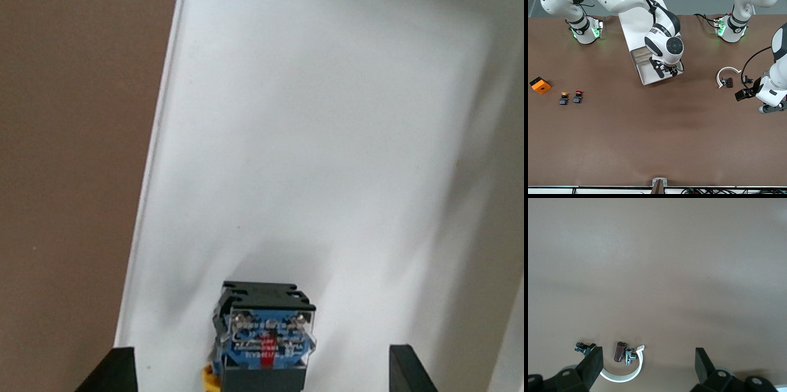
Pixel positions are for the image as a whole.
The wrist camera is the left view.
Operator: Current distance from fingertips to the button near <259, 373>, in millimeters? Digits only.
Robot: 13
